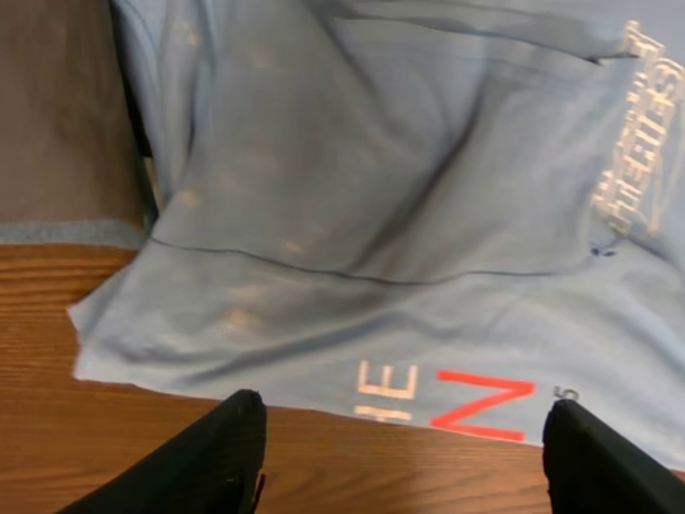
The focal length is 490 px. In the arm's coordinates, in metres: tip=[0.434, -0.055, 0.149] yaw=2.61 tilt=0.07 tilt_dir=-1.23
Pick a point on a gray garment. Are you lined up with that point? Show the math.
Gray garment: pixel (455, 228)
Going straight down, the gripper lands at: (424, 186)
Offset right in the image ~ 0.016 m
Offset up in the image ~ -0.022 m
Image right, in the arm's axes = (cos(yaw), sin(yaw)) = (cos(2.61), sin(2.61)) = (-0.862, 0.507)
Image up, in the arm's axes = (-sin(yaw), cos(yaw)) = (-0.507, -0.862)
Move = offset right * image right + offset up * image up = 0.016 * (-0.862, 0.507) + (-0.022) * (-0.507, -0.862) = (-0.003, 0.027) m
New position = tip + move = (0.434, -0.055) + (-0.003, 0.027) = (0.431, -0.028) m
Length of the move = sqrt((-0.003)**2 + 0.027**2) = 0.027 m
Lined up (within 0.02 m)? 0.027 >= 0.02, so no
